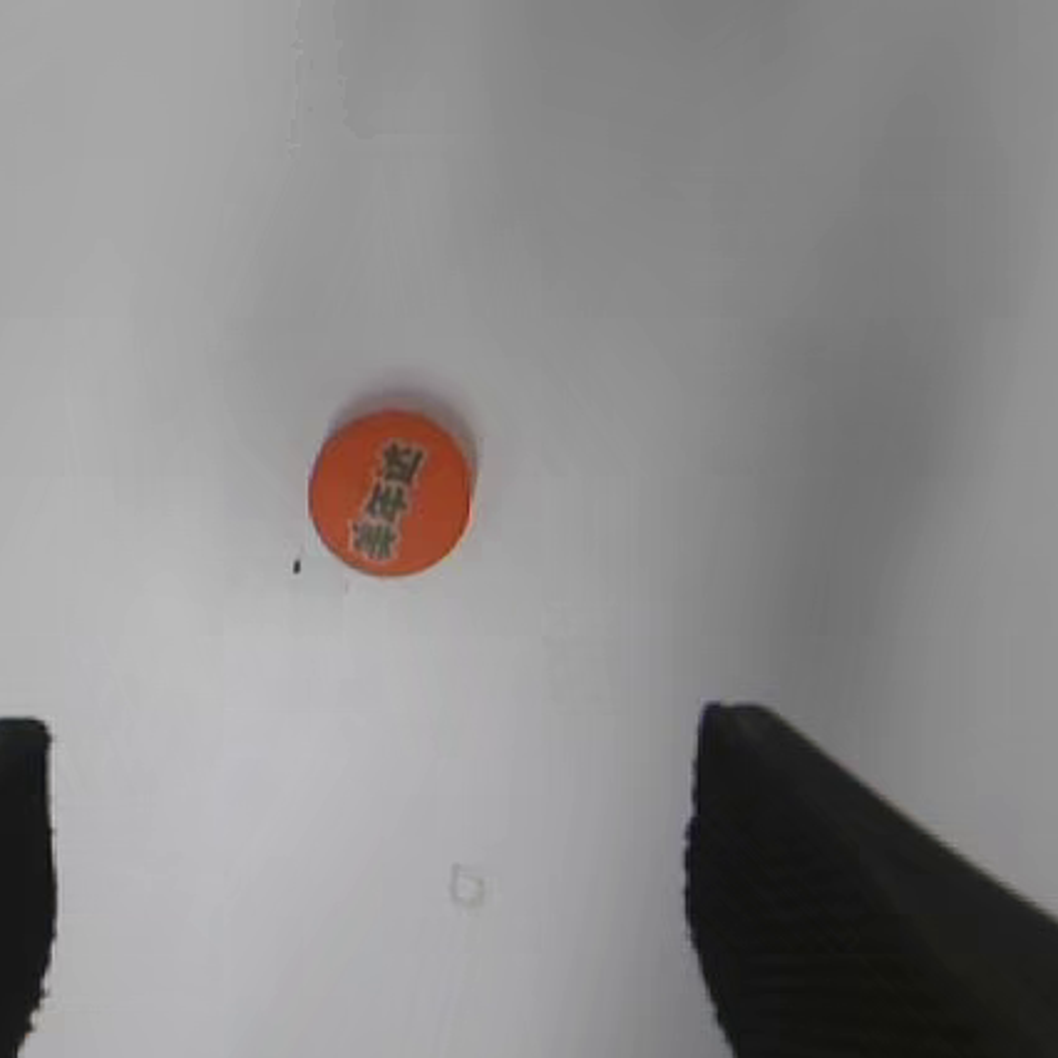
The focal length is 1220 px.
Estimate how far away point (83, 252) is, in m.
0.214
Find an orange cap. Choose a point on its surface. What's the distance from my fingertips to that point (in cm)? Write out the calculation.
Where the fingertips would meet: pixel (376, 805), depth ≈ 12.1 cm
Orange cap: pixel (391, 478), depth ≈ 20.4 cm
Ahead = object depth - fingertip depth = 20.4 - 12.1 = 8.3 cm
Right of the fingertips ≈ 0.2 cm
Down from the fingertips ≈ -3.8 cm
Distance = √(ahead² + right² + down²) = √(8.3² + 0.2² + (-3.8)²) = 9.1 cm
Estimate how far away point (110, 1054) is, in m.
0.250
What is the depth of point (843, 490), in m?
0.216
